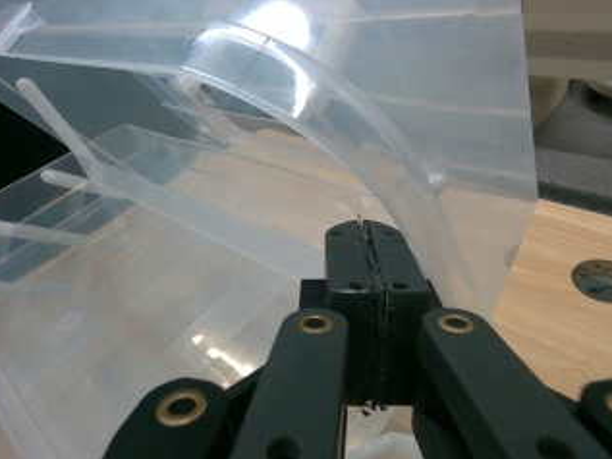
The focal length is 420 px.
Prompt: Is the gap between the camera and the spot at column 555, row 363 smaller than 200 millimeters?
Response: no

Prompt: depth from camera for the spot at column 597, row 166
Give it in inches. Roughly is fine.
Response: 52 inches

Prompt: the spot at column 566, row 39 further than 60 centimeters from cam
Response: yes

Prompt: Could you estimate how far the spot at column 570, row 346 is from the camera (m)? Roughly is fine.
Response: 0.30 meters

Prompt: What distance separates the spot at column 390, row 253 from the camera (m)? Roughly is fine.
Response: 0.10 meters

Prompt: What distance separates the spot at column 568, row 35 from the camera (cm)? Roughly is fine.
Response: 113 centimeters

